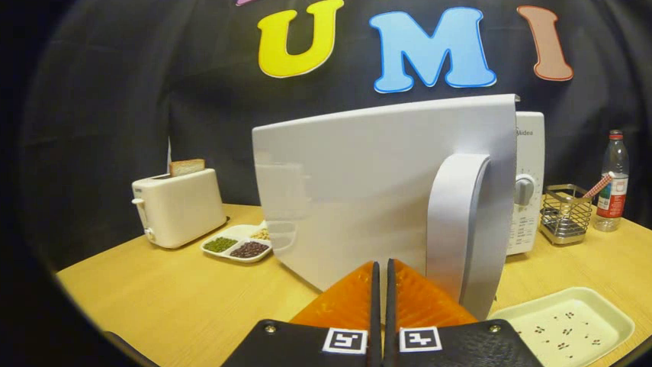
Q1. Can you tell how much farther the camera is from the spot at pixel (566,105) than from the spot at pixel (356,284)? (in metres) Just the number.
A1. 0.292

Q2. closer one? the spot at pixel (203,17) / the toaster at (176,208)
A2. toaster at (176,208)

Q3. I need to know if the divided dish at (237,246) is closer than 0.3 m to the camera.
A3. No.

